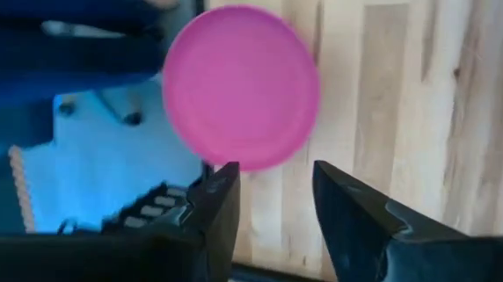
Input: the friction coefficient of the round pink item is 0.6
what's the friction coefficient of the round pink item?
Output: its friction coefficient is 0.6.
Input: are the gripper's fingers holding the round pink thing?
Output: no, the fingers aren't holding it.
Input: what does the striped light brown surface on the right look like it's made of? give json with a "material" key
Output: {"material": "wood"}
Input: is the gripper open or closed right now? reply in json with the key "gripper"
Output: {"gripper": "open"}
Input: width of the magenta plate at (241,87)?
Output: 19 cm
